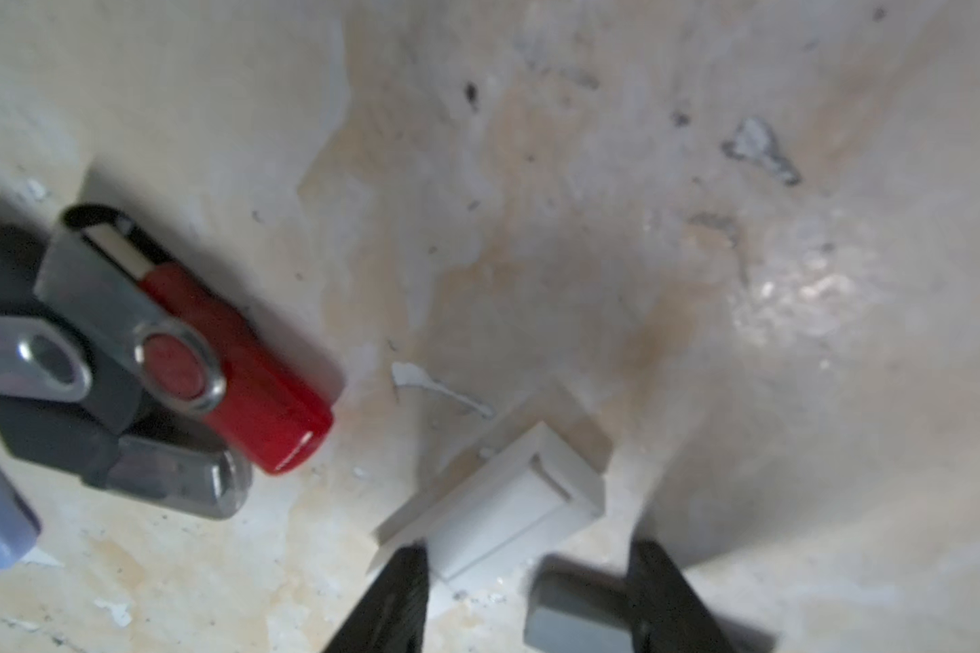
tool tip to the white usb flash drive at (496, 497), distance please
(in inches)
approximately 0.9 inches
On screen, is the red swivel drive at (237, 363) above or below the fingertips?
above
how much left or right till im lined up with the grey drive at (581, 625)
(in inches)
right: 0.6 inches
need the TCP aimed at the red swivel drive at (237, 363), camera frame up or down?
up
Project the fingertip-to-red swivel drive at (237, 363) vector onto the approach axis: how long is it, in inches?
approximately 0.2 inches
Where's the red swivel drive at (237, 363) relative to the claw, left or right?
left
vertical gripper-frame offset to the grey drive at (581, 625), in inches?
down: 0.4 inches
